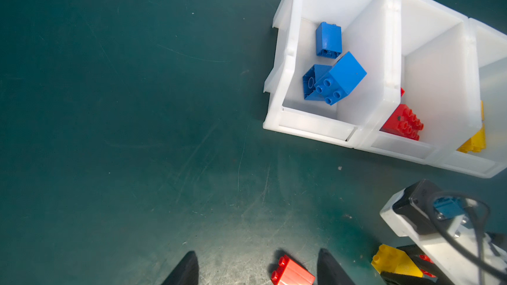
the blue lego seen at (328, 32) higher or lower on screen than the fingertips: higher
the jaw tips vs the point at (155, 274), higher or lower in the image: higher
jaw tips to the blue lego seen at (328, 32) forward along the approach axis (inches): 9.7
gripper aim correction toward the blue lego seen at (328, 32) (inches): 4.0 right, 3.5 up
